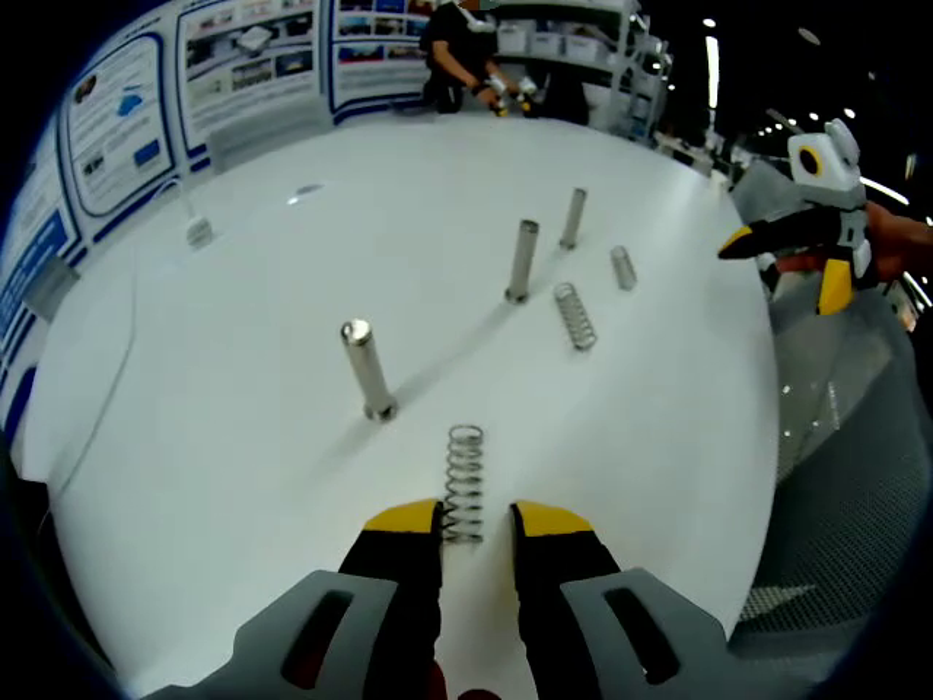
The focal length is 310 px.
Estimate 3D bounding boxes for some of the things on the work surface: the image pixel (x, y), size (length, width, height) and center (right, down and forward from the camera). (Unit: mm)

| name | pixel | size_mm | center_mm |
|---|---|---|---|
| silver metal pin | [357, 337] | [14, 9, 59] | [-41, 13, 127] |

